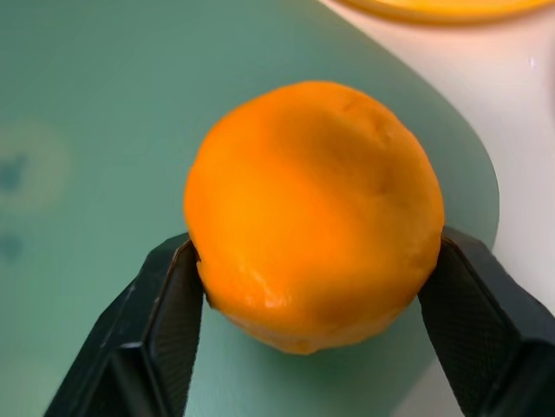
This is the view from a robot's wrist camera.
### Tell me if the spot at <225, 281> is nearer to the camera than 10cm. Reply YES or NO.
YES.

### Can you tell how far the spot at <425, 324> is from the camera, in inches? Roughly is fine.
~3in.

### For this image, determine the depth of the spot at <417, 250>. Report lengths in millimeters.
~70mm.

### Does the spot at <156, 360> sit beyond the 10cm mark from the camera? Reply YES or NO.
NO.

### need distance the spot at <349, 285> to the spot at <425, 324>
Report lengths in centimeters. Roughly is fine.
~3cm.

